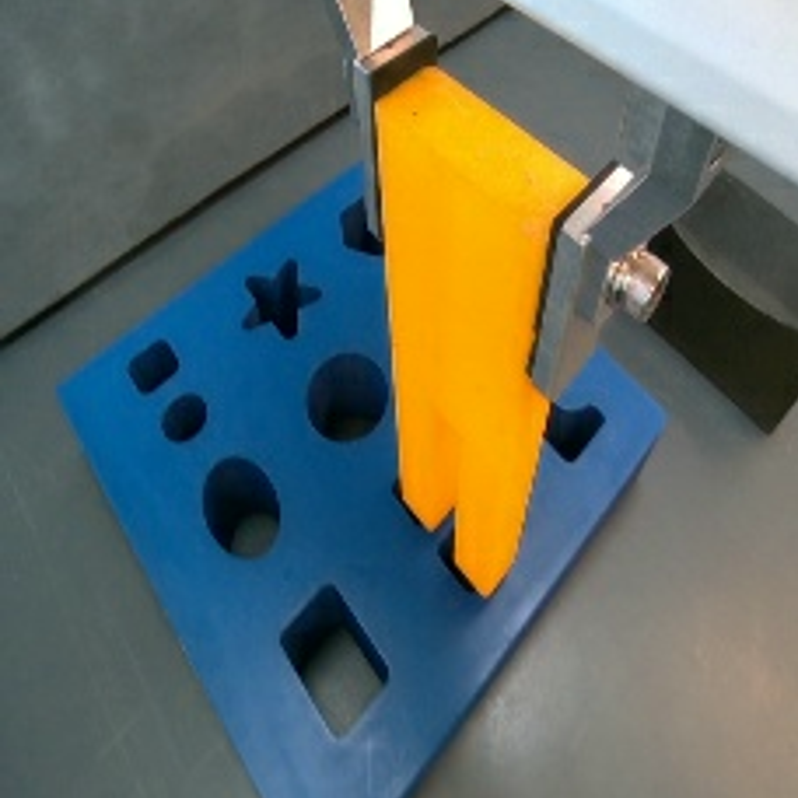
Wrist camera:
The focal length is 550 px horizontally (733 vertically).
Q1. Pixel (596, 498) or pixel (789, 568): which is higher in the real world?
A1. pixel (596, 498)

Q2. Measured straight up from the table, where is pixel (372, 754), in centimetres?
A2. roughly 4.8 cm

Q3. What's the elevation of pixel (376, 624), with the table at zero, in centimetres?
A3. roughly 4.9 cm

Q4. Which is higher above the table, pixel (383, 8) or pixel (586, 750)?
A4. pixel (383, 8)

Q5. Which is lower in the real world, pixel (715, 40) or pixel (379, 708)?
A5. pixel (379, 708)

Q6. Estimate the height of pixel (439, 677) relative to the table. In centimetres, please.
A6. roughly 4.9 cm

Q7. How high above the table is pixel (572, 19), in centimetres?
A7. roughly 24.4 cm

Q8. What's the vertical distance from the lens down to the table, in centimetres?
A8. roughly 28.5 cm

